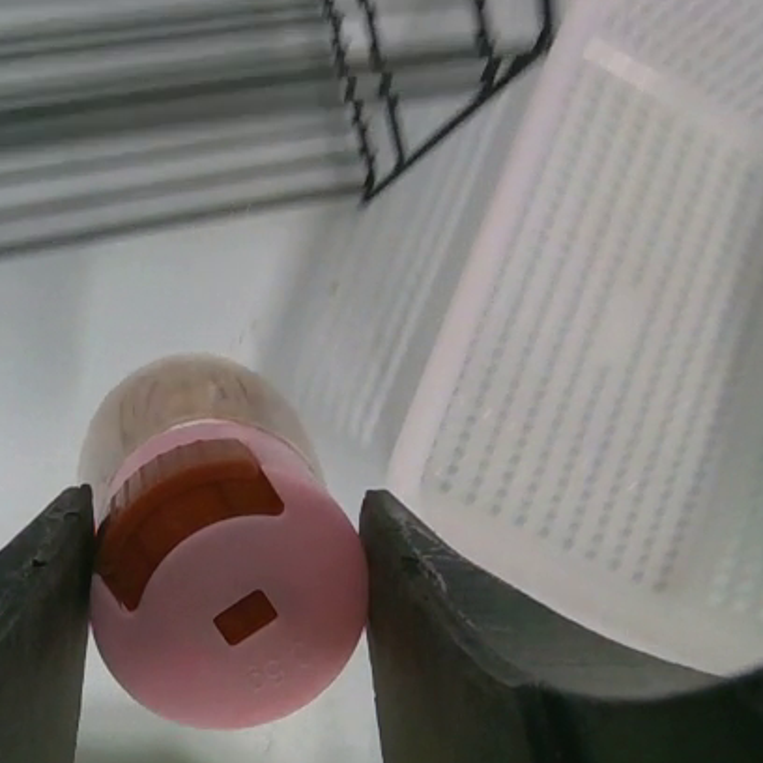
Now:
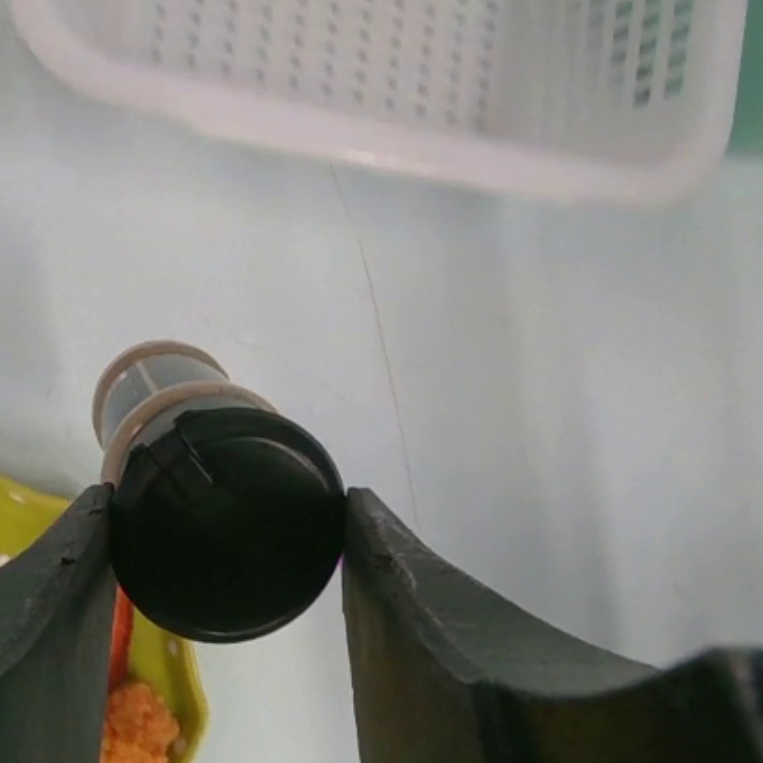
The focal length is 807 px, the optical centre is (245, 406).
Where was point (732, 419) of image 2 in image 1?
out of view
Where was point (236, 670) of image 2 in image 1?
out of view
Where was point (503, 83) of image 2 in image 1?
[688, 557]
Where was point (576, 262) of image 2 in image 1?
hidden
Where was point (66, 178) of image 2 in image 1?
hidden
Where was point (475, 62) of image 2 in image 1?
[670, 534]
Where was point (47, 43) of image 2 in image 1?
hidden
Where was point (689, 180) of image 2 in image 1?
out of view
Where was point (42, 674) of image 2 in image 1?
on the gripper
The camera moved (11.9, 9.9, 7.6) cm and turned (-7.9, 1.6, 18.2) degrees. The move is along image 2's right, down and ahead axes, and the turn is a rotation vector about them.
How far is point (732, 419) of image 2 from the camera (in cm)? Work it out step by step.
In image 1: out of view, so can't triangulate
Estimated depth ≈ 43.1 cm
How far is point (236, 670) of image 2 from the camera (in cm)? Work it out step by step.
In image 1: out of view, so can't triangulate
Estimated depth ≈ 36.7 cm
